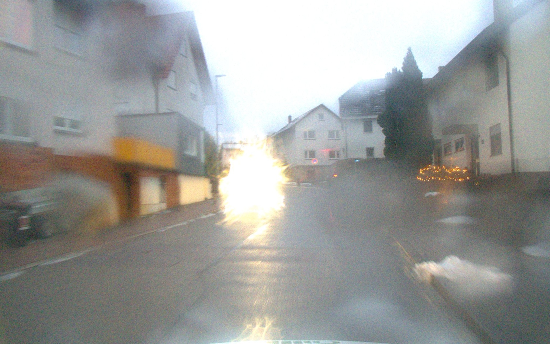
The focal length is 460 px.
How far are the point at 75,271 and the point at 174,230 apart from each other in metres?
5.56

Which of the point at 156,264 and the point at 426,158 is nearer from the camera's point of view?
the point at 156,264

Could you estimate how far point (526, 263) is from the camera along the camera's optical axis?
685 centimetres

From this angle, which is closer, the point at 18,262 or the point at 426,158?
the point at 18,262

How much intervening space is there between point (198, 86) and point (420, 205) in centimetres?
2452

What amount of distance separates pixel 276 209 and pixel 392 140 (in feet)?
35.5

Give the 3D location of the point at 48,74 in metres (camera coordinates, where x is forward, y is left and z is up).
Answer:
(14.35, 7.17, 2.78)

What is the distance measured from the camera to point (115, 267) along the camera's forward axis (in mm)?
7850

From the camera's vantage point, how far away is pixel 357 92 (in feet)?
165

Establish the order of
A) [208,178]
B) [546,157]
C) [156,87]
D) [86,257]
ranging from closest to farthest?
1. [86,257]
2. [546,157]
3. [208,178]
4. [156,87]

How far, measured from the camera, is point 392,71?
86.9 feet

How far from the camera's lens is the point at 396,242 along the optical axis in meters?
10.1

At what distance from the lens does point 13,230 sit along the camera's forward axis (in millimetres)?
9709

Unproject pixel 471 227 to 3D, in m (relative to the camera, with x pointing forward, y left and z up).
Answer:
(11.03, -4.57, -1.32)

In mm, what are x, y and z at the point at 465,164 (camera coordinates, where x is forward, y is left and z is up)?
(23985, -9667, 245)

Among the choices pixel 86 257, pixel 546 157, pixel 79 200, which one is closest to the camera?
pixel 86 257

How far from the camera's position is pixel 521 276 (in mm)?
6054

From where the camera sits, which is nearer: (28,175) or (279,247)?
(279,247)

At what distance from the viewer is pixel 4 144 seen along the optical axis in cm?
1285

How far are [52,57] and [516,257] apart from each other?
13.9 meters

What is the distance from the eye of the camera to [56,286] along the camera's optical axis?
6.52 m

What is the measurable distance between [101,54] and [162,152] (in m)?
4.79

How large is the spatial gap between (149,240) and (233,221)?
15.6 ft
